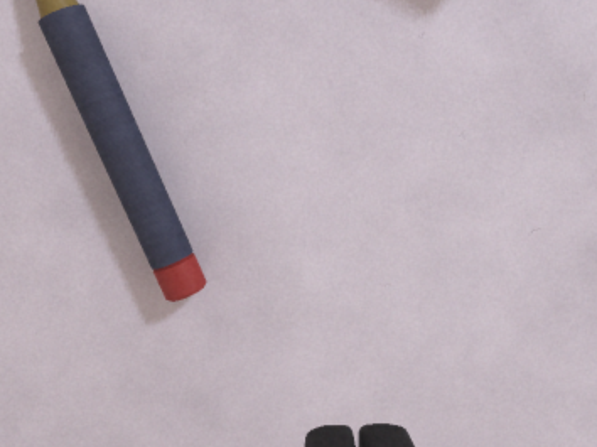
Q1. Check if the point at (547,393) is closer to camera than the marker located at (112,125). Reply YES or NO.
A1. NO

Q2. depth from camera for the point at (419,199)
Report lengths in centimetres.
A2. Estimated at 21.0 centimetres.

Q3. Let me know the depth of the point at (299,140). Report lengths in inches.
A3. I'd say 8.0 inches.

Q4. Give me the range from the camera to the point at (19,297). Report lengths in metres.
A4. Maybe 0.205 metres.

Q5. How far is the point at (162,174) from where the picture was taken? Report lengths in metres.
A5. Its depth is about 0.203 metres.

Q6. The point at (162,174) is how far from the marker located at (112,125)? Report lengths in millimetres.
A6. Looks like 22 millimetres.

